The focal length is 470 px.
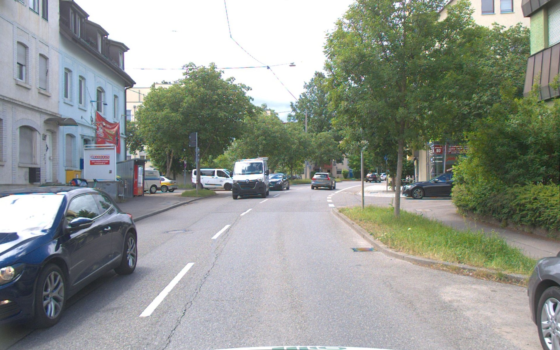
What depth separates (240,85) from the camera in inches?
1368

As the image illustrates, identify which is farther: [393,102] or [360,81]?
[360,81]

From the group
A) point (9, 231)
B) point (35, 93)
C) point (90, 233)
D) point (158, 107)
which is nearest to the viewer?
point (9, 231)

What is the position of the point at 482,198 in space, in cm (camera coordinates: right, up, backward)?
(560, -71, -1331)

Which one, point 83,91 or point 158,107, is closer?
point 83,91

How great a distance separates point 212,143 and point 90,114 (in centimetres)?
1351

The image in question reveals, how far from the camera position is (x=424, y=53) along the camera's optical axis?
11210mm

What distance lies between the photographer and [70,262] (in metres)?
5.28

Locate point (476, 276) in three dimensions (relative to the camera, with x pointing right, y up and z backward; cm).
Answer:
(288, -150, -708)

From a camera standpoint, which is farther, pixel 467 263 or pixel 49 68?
pixel 49 68

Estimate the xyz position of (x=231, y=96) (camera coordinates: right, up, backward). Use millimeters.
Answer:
(-4139, 5560, -36602)

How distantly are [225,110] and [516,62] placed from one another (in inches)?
740

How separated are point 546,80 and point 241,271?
40.6 ft

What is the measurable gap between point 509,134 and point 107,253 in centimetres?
999

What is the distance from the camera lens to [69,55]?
2297cm

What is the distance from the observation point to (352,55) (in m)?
11.6

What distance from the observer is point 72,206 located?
6.68 metres

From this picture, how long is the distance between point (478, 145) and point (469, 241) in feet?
20.1

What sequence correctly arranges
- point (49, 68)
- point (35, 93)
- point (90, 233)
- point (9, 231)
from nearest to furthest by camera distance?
point (9, 231)
point (90, 233)
point (35, 93)
point (49, 68)

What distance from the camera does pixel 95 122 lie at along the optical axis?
2618 cm

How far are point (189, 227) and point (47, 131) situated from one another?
11.3 m

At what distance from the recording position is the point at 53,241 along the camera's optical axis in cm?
513

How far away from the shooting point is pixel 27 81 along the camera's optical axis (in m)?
19.3
